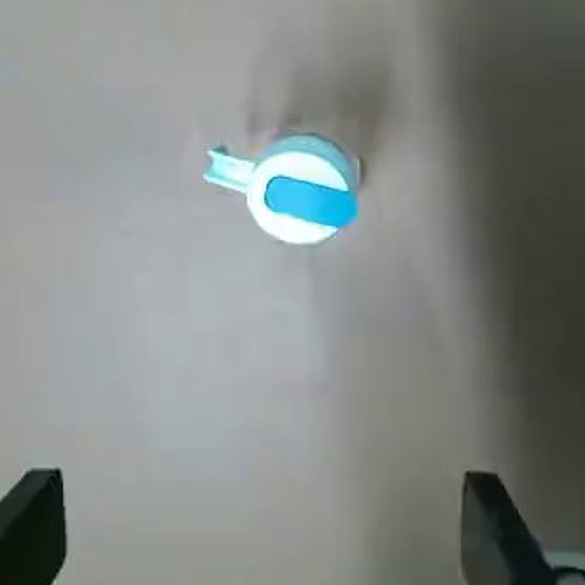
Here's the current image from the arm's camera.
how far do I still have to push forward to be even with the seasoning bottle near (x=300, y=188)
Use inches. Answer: The axial distance from the jaws to the seasoning bottle near (x=300, y=188) is 9.7 inches.
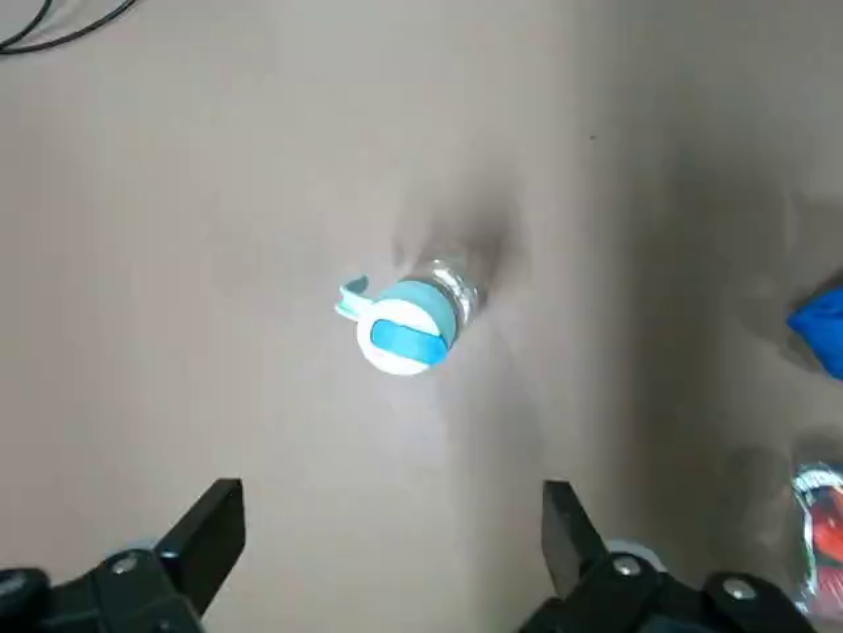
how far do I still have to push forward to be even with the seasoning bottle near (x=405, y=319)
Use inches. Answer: The axial distance from the jaws to the seasoning bottle near (x=405, y=319) is 7.9 inches.
